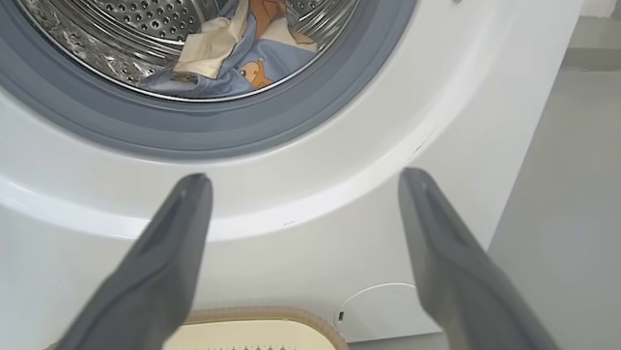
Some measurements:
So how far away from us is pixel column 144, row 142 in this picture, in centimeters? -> Roughly 37 centimeters from the viewpoint.
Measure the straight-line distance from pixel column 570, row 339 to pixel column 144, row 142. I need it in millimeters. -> Approximately 539 millimeters.
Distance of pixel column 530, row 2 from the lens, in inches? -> Its depth is about 12 inches.
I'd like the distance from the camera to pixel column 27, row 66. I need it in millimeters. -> Roughly 316 millimeters.
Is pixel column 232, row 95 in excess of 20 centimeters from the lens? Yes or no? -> Yes.
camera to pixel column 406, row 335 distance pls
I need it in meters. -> Its depth is about 0.57 meters.
